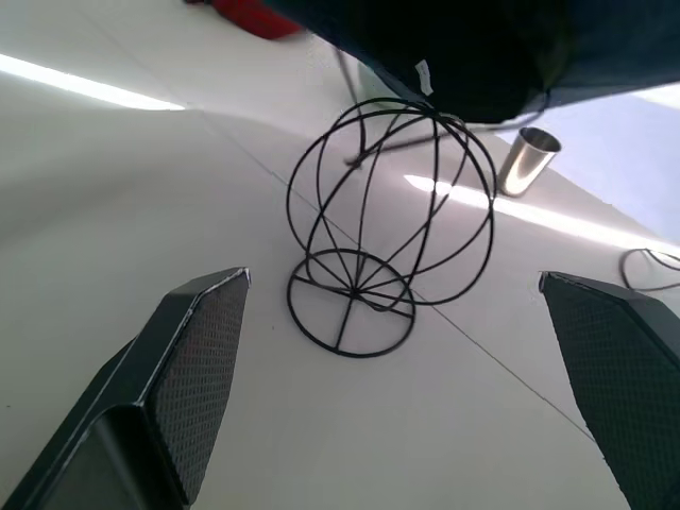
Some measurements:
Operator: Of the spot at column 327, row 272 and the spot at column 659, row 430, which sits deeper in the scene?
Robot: the spot at column 327, row 272
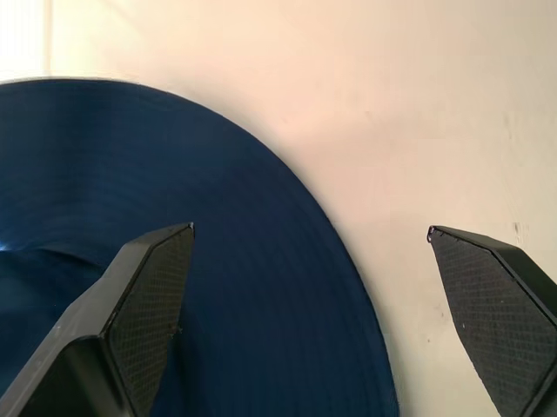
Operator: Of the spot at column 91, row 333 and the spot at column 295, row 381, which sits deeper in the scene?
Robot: the spot at column 295, row 381
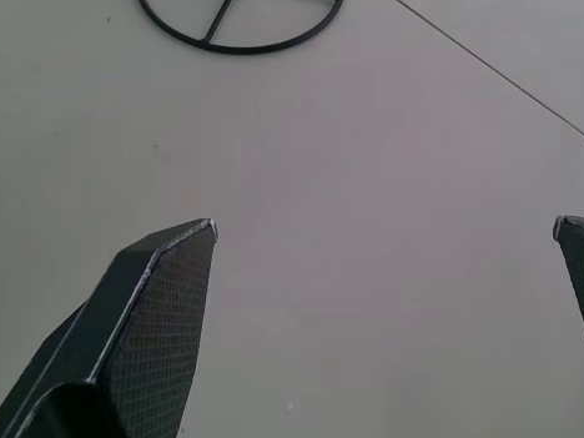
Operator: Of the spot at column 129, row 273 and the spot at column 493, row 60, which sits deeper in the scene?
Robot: the spot at column 493, row 60
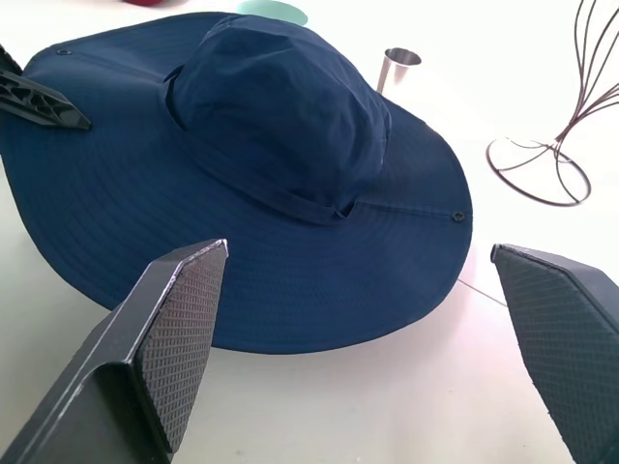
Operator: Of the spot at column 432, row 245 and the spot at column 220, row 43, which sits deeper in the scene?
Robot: the spot at column 432, row 245
